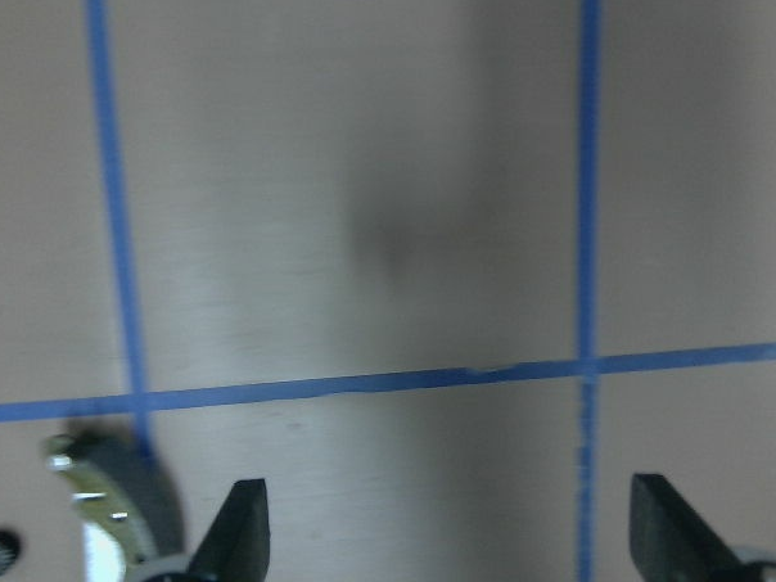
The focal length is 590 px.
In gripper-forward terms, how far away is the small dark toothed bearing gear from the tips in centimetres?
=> 15 cm.
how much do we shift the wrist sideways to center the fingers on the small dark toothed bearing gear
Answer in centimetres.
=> Left 23 cm.
